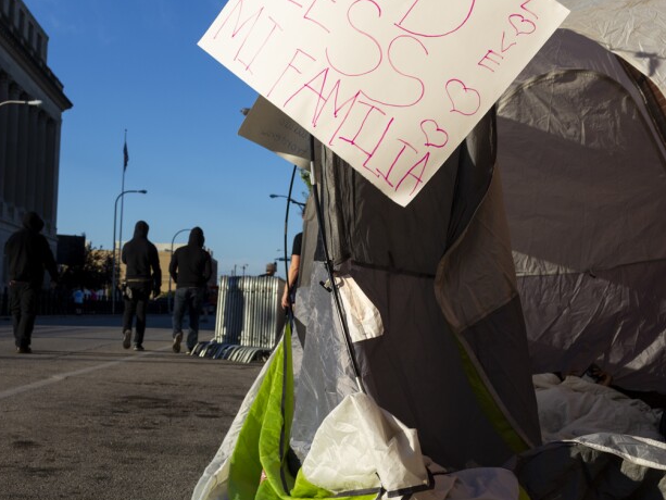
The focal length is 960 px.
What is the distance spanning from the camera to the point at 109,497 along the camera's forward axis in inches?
158

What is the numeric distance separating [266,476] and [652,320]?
13.4 ft

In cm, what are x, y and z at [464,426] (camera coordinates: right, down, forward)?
(52, 70, 383)

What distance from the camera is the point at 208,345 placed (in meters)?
13.9

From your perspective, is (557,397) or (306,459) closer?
(306,459)

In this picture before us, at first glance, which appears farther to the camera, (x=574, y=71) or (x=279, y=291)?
(x=279, y=291)

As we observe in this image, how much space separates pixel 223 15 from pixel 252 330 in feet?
35.7

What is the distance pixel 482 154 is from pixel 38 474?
247 centimetres

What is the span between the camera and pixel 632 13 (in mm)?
4025

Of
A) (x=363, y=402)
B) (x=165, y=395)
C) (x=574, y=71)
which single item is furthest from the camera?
(x=165, y=395)

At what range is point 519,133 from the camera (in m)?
6.47

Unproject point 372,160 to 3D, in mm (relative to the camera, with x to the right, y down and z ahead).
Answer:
(125, -286, 3039)

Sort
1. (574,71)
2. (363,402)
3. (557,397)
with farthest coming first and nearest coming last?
(574,71)
(557,397)
(363,402)

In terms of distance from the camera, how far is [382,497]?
2842mm

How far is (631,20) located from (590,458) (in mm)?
1845

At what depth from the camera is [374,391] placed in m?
3.51

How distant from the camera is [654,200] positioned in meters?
6.66

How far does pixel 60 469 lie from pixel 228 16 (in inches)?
92.8

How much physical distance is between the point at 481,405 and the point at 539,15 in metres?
1.57

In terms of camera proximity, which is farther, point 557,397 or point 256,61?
point 557,397

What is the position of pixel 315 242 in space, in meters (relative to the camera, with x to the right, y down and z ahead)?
(-0.08, -0.03, 4.13)

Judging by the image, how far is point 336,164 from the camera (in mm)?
3626

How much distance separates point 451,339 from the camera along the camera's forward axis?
12.5 ft
